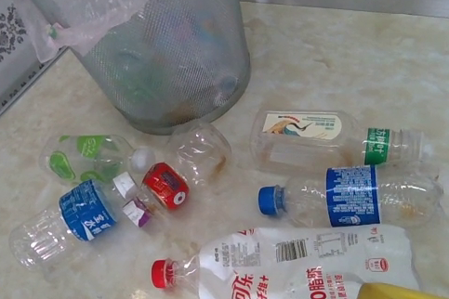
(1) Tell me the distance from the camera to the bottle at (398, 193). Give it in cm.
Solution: 31.1 cm
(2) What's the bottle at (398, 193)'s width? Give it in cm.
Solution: 5.2 cm
